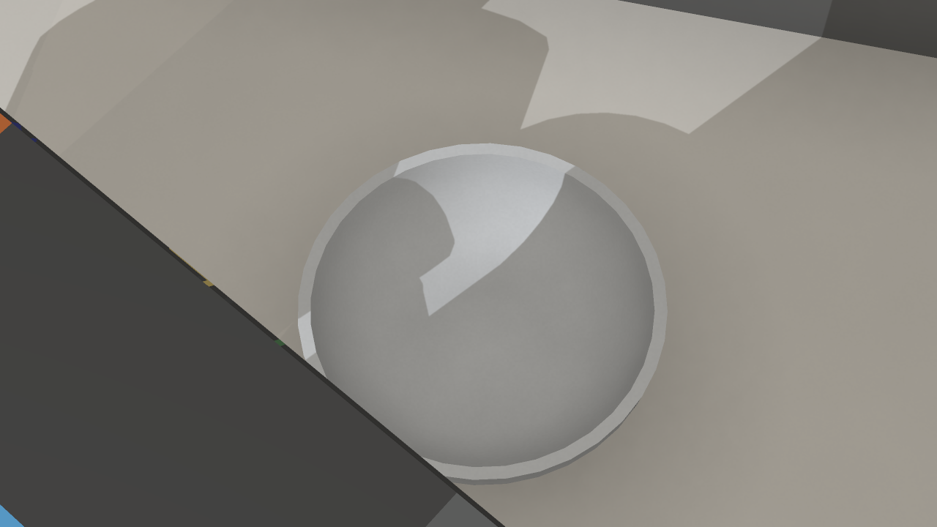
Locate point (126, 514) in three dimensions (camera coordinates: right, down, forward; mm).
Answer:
(-40, 30, 217)

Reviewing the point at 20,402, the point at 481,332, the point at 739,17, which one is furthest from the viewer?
the point at 739,17

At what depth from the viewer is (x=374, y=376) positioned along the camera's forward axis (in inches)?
17.62

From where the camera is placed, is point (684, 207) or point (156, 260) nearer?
point (156, 260)

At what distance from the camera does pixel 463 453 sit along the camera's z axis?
1.433 ft

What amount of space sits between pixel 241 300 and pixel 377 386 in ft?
0.145

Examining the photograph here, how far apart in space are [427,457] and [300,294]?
0.159ft

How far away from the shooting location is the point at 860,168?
478 mm

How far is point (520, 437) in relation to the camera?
1.447ft

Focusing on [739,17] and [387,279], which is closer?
[387,279]

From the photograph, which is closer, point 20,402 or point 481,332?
point 20,402

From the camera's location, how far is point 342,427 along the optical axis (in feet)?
0.726

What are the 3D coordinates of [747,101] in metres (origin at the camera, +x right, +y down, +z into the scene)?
(0.074, -0.043, 0.488)

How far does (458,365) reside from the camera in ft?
1.481

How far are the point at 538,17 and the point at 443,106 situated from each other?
0.038 metres

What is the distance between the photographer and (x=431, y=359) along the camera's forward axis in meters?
0.452

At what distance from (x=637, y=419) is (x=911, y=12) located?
12.9 cm

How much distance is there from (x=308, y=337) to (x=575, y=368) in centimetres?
6.8

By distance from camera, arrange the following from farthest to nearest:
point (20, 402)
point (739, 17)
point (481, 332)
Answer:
point (739, 17) → point (481, 332) → point (20, 402)

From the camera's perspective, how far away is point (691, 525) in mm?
437

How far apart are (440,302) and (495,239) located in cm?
2.1

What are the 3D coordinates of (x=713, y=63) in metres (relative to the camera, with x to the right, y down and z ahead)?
(0.065, -0.054, 0.493)

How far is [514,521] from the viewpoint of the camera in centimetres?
43.8
